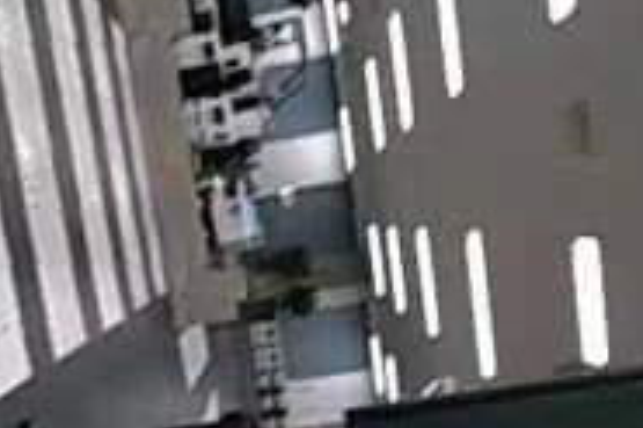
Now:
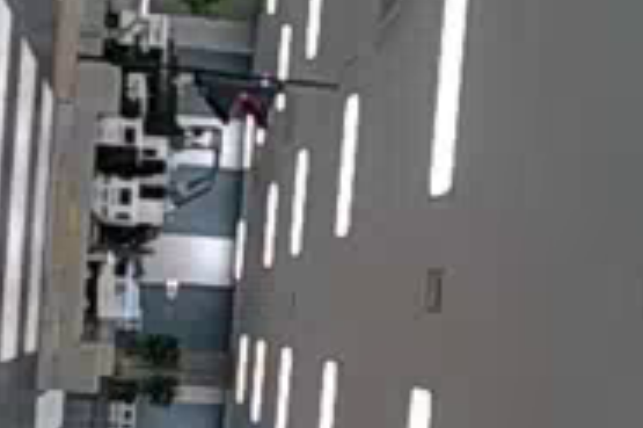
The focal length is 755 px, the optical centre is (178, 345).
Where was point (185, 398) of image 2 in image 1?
[325, 303]
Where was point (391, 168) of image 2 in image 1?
[499, 4]
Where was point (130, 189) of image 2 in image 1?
[221, 106]
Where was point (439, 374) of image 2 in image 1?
[601, 219]
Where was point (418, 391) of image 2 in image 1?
[582, 242]
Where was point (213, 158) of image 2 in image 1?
[299, 51]
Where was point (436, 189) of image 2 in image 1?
[557, 13]
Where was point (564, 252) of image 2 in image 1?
out of view
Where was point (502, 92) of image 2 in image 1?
out of view
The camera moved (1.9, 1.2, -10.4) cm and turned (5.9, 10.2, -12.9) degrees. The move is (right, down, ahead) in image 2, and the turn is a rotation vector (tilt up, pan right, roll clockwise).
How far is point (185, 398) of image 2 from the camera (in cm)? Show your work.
In image 1: (325, 303)
Lens distortion: small
Corrected for the turn = (325, 303) rotated by (-5.9, -10.2, 12.9) degrees = (187, 399)
Parallax in x = 187 − 185 = 2 px, too small to triangulate
Depth ≈ 1258.0 cm
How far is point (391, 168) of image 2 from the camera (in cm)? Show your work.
In image 1: (499, 4)
Lens distortion: small
Corrected for the turn = (499, 4) rotated by (-5.9, -10.2, 12.9) degrees = (395, 168)
Parallax in x = 395 − 391 = 4 px, too small to triangulate
Depth ≈ 558.2 cm
